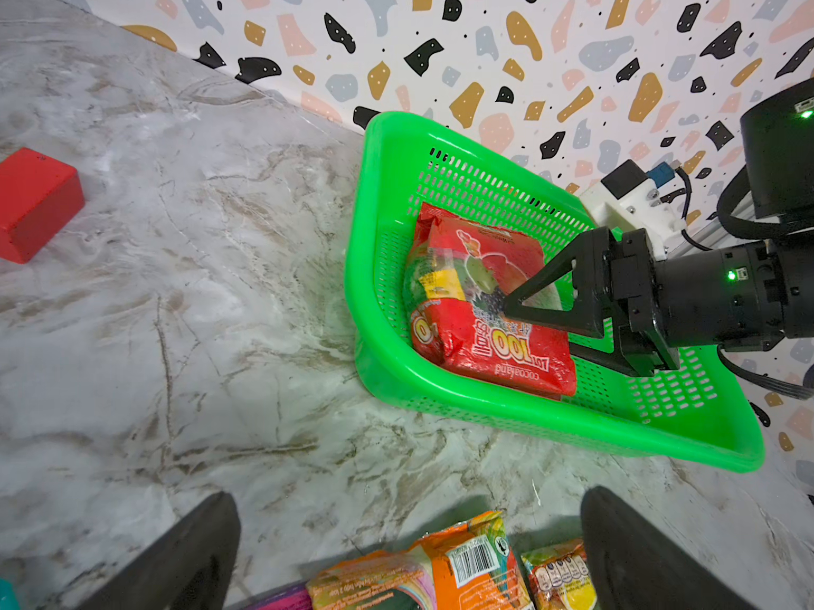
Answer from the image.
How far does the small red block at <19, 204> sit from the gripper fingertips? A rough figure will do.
26 centimeters
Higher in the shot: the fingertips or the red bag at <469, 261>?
the red bag at <469, 261>
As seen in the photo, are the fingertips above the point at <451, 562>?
yes
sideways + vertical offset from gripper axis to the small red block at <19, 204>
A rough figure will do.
left: 21 centimeters and up: 5 centimeters
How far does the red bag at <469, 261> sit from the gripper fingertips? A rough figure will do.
22 centimeters
